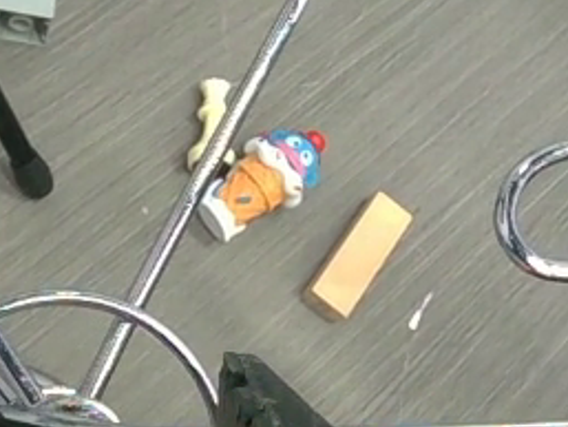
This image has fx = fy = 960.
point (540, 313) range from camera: 58.1 centimeters.
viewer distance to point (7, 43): 51.5 centimeters.
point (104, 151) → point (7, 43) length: 8.2 centimeters.
